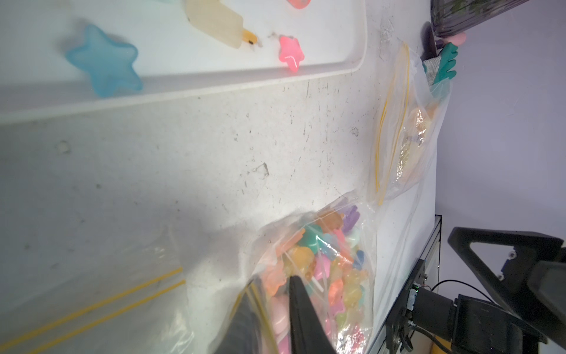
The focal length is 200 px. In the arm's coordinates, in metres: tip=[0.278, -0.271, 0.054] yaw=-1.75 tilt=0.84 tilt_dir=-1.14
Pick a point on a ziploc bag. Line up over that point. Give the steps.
Ziploc bag: pixel (116, 310)
Spot straight below the gripper: (238, 261)
Offset right in the picture: about -0.058 m
Offset up in the picture: about -0.002 m
Picture right, in the arm's axes = (cos(yaw), sin(yaw)) = (cos(-1.75), sin(-1.75)) = (-0.178, -0.984)
Picture up, in the arm's axes = (-sin(yaw), cos(yaw)) = (0.984, -0.178)
Move = offset right * picture right + offset up * picture up = -0.058 * (-0.178, -0.984) + (-0.002) * (0.984, -0.178) = (0.008, 0.057) m
New position = tip + move = (0.278, -0.271) + (0.008, 0.057) = (0.286, -0.214) m
Distance to move = sqrt(0.008^2 + 0.057^2) = 0.058 m
Already lined up (within 0.02 m)? 0.058 >= 0.02, so no
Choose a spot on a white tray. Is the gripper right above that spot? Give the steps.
White tray: pixel (185, 64)
Spot straight below the gripper: (238, 261)
Offset right in the picture: about -0.032 m
Offset up in the picture: about 0.097 m
Picture right, in the arm's axes = (cos(yaw), sin(yaw)) = (cos(-1.75), sin(-1.75)) = (-0.178, -0.984)
Picture up, in the arm's axes = (-sin(yaw), cos(yaw)) = (0.984, -0.178)
Move = offset right * picture right + offset up * picture up = -0.032 * (-0.178, -0.984) + 0.097 * (0.984, -0.178) = (0.101, 0.014) m
New position = tip + move = (0.278, -0.271) + (0.101, 0.014) = (0.379, -0.257) m
Distance to move = sqrt(0.101^2 + 0.014^2) = 0.102 m
Lined up (within 0.02 m)? 0.102 >= 0.02, so no
